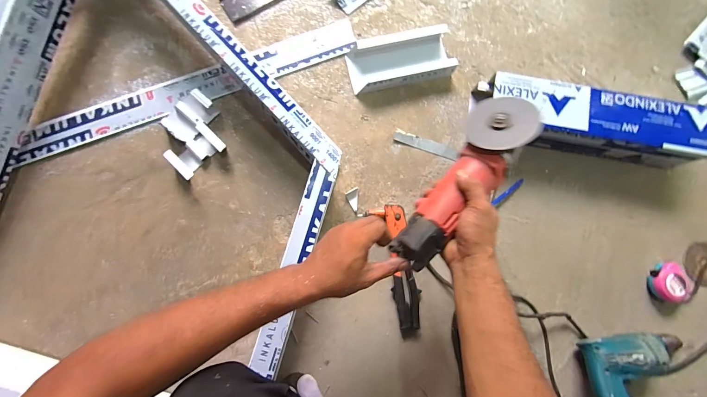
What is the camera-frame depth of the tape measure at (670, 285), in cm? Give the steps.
Opposite edges: (646, 283), (693, 283)
Actual size across the view ≈ 9.9 cm
Size in the image = 693 - 646 = 47 px
Focal length ≈ 310 px
Depth = focal length × actual size / size in the image = 310 × 9.9 / 47 = 65.3 cm
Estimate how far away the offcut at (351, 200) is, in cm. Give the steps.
Opposite edges: (355, 187), (354, 213)
Actual size across the view ≈ 5.8 cm
Size in the image = √((355 - 354)² + (213 - 187)²) = 26 px
Depth = focal length × actual size / size in the image = 310 × 5.8 / 26 = 69.2 cm
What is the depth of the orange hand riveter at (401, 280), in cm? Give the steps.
Opposite edges: (375, 210), (415, 335)
Actual size across the view ≈ 27.3 cm
Size in the image = √((415 - 375)² + (335 - 210)²) = 131 px
Depth = focal length × actual size / size in the image = 310 × 27.3 / 131 = 64.6 cm
